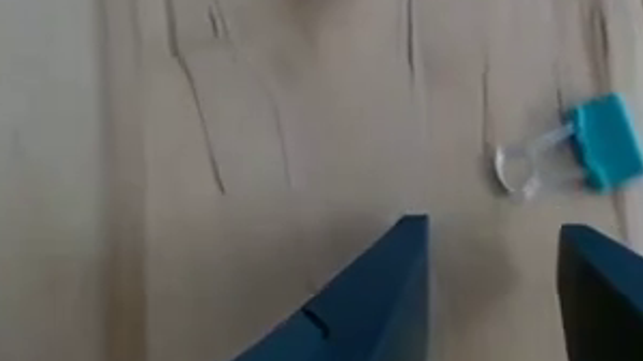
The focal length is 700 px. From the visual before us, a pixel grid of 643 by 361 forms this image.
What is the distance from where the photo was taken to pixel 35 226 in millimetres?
115

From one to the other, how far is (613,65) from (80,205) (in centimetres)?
9.0

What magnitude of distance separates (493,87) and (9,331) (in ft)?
0.275

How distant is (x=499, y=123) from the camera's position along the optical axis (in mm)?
114

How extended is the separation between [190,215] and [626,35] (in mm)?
80

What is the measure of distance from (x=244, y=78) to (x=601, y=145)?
0.199ft

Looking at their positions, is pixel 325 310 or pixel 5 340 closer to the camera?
pixel 325 310

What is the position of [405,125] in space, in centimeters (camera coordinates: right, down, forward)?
(1.4, -0.9, 11.5)

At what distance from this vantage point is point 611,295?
7.9 centimetres

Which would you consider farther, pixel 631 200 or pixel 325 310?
pixel 631 200

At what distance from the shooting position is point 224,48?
0.385 ft

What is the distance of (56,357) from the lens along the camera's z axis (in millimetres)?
114

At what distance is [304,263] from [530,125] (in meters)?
0.044

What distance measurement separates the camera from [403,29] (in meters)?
0.116

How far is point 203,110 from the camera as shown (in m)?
0.117

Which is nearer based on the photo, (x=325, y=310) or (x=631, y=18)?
(x=325, y=310)

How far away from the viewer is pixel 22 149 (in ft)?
0.381

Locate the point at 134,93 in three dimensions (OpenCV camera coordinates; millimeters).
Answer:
(-29, -14, 117)

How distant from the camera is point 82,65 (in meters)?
0.117

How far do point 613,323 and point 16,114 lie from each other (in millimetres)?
93

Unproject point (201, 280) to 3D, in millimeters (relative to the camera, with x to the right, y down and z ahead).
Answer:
(-18, 15, 114)
